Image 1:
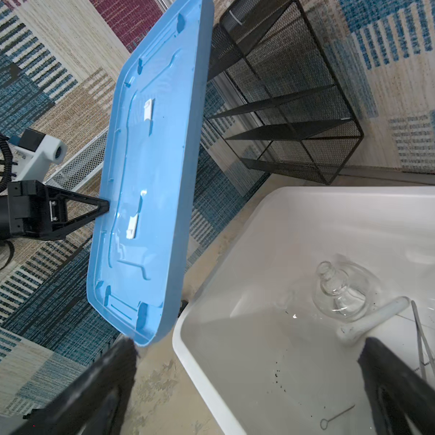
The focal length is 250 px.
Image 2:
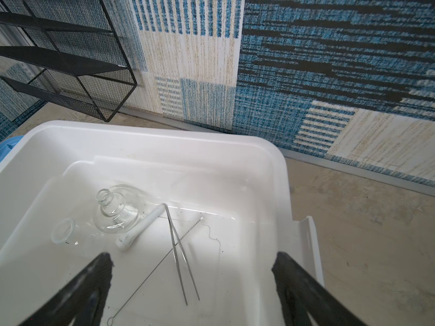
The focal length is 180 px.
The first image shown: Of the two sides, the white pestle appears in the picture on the right.
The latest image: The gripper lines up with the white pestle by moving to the left.
